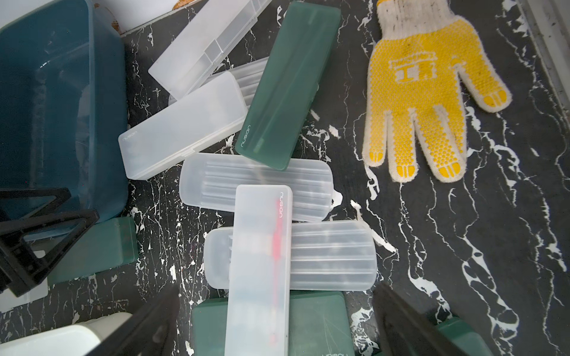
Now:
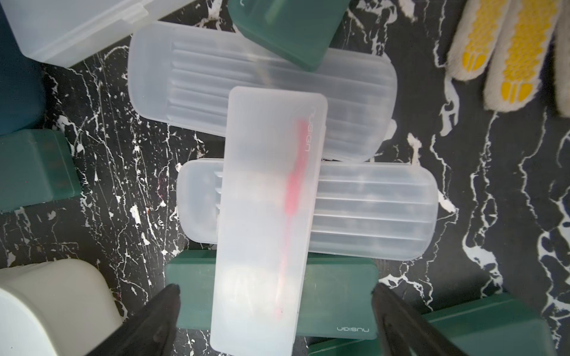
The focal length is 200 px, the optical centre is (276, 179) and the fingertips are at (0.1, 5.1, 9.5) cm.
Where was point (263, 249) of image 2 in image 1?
[260, 288]
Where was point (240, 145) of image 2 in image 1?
[243, 217]
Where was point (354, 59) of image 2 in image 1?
[305, 162]
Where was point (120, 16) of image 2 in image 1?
[180, 154]
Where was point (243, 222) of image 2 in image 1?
[246, 268]
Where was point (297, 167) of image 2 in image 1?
[277, 228]
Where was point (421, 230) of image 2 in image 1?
[373, 266]
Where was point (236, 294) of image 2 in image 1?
[242, 327]
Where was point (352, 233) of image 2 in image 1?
[326, 272]
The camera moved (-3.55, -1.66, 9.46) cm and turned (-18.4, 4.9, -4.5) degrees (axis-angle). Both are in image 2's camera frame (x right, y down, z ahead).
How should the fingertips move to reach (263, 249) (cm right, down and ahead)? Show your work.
In image 1: (260, 288)
Lens distortion: small, but non-square pixels can throw off triangulation
Estimated depth ≈ 15.8 cm
Right of the camera ≈ -1.0 cm
Down from the camera ≈ 5.2 cm
From the fingertips = (right, down, depth) − fingertips = (-1.0, 5.2, 15.8) − (0.1, 5.1, 9.5) = (-1.1, 0.1, 6.3) cm
Between the fingers? no
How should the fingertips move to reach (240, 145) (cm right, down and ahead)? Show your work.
In image 1: (243, 217)
Lens distortion: small
Corrected for the turn = (243, 217) rotated by (18.4, -4.9, 4.5) degrees = (225, 149)
Disparity in x = 225 − 240 = -15 px
Pixels from centre = 225 − 276 = -51 px
Depth = (focal length × move right − pixels from centre × move ahead) ÷ disparity = (200 × (-3.55) − (-51) × 9.46) ÷ (-15) = (-710 − (-482.46)) ÷ (-15) = -227.54 ÷ (-15) = 15.2 cm
Right of the camera ≈ -2.7 cm
Down from the camera ≈ -2.4 cm
From the fingertips = (right, down, depth) − fingertips = (-2.7, -2.4, 15.2) − (0.1, 5.1, 9.5) = (-2.8, -7.5, 5.7) cm
Between the fingers? no
